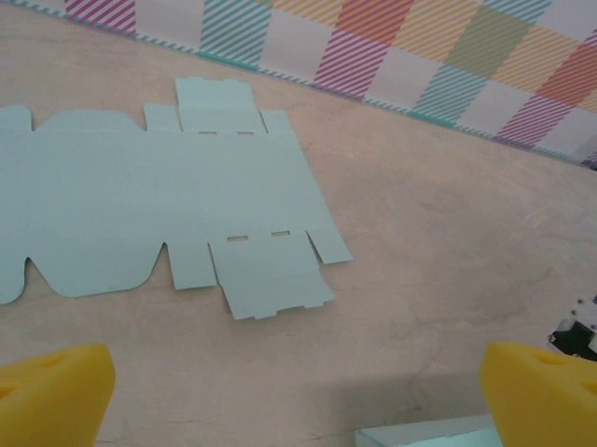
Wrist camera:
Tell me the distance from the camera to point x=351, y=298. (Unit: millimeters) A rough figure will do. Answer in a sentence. Measured from the camera, point x=351, y=298 is 354 mm away.
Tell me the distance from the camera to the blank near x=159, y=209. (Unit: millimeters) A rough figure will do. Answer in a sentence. Measured from the camera, the blank near x=159, y=209 is 345 mm away.
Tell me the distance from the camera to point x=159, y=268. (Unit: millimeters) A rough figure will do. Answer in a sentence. Measured from the camera, point x=159, y=268 is 313 mm away.
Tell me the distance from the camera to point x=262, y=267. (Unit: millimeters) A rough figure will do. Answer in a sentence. Measured from the camera, point x=262, y=267 is 343 mm away.
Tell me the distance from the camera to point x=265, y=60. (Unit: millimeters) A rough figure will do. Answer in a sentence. Measured from the camera, point x=265, y=60 is 541 mm away.
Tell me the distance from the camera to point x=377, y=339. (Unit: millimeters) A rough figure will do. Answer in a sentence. Measured from the camera, point x=377, y=339 is 337 mm away.
